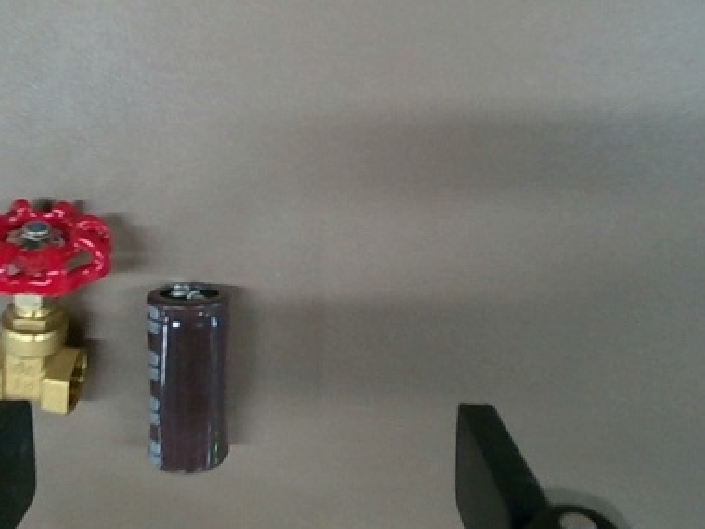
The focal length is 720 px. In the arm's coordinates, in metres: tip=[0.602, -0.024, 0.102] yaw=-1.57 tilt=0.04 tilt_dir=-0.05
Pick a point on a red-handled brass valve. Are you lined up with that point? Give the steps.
Red-handled brass valve: at (34, 255)
Spot straight below the gripper: (262, 320)
Gap right in the image: about -0.072 m
Gap up in the image: about 0.034 m
Image right, in the arm's axes = (cos(yaw), sin(yaw)) = (cos(-1.57), sin(-1.57)) = (0.001, -1.000)
Image up, in the arm's axes = (-sin(yaw), cos(yaw)) = (1.000, 0.001)
Move = gap right * image right + gap up * image up = -0.072 * (0.001, -1.000) + 0.034 * (1.000, 0.001) = (0.034, 0.072) m
New position = tip + move = (0.602, -0.024) + (0.034, 0.072) = (0.636, 0.048) m
Length of the move = sqrt(0.034^2 + 0.072^2) = 0.080 m
Lined up (within 0.02 m)? 0.080 >= 0.02, so no
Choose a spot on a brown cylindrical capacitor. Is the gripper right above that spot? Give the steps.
Brown cylindrical capacitor: at (186, 312)
Spot straight below the gripper: (262, 320)
Gap right in the image: about -0.025 m
Gap up in the image: about 0.011 m
Image right, in the arm's axes = (cos(yaw), sin(yaw)) = (cos(-1.57), sin(-1.57)) = (0.001, -1.000)
Image up, in the arm's axes = (-sin(yaw), cos(yaw)) = (1.000, 0.001)
Move = gap right * image right + gap up * image up = -0.025 * (0.001, -1.000) + 0.011 * (1.000, 0.001) = (0.011, 0.025) m
New position = tip + move = (0.602, -0.024) + (0.011, 0.025) = (0.613, 0.001) m
Length of the move = sqrt(0.011^2 + 0.025^2) = 0.027 m
Lined up (within 0.02 m)? 0.027 >= 0.02, so no
